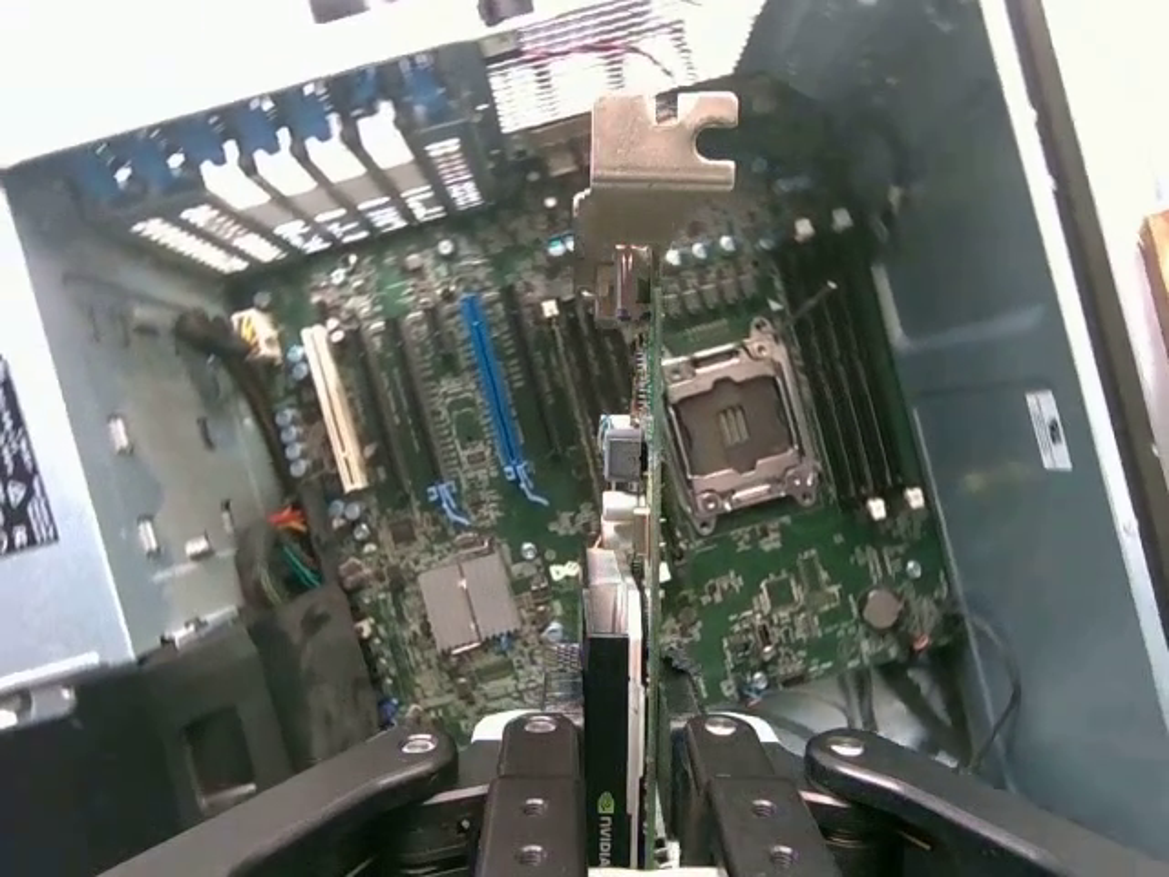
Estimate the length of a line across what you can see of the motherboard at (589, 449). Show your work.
True size ≈ 31.9 cm
Opposite edges: (282, 519), (895, 380)
Apparent size = √((895 − 282)² + (519 − 380)²) = 629 px
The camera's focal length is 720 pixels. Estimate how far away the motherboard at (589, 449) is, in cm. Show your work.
Depth = focal length × true size / apparent size = 720 × 31.9 / 629 = 36.5 cm
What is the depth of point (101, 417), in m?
0.250
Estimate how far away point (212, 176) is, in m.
0.267
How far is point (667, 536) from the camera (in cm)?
37.7
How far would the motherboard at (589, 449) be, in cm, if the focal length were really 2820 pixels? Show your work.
Depth = focal length × true size / apparent size = 2820 × 31.9 / 629 = 143.0 cm
